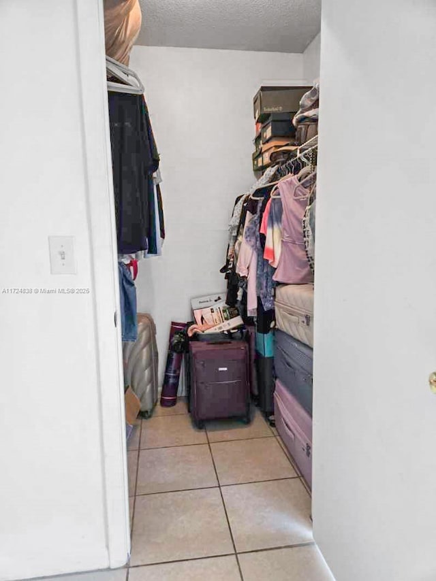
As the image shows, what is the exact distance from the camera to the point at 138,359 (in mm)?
2707

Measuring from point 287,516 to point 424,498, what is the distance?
3.47 ft

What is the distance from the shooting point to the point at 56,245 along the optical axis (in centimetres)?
133

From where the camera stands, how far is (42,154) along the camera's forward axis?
1.29m

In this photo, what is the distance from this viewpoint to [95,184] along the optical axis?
1.32 m

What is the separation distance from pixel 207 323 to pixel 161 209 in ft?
3.45

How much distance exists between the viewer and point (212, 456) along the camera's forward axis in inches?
88.3

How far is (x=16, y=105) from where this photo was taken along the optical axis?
4.12 feet

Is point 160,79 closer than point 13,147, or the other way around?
point 13,147

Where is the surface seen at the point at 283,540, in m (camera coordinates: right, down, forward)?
(0.27, 1.04, 1.60)

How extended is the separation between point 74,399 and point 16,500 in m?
0.43

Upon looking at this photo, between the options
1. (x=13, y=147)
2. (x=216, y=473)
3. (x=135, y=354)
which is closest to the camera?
(x=13, y=147)

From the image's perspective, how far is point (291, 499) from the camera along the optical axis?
1856 mm

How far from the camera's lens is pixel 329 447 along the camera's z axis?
1357 mm

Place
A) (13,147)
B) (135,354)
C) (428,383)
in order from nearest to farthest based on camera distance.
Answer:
1. (428,383)
2. (13,147)
3. (135,354)

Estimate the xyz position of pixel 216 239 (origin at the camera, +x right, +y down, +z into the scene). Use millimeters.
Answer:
(-14, -413, 3146)

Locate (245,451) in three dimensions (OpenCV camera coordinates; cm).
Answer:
(16, 95, 229)

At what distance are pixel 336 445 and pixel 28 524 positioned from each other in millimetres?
1151

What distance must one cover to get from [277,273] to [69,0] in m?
1.51

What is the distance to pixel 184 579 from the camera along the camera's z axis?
143cm

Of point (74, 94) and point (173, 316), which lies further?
point (173, 316)

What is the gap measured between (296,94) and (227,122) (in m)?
0.64

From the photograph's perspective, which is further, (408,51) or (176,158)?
(176,158)
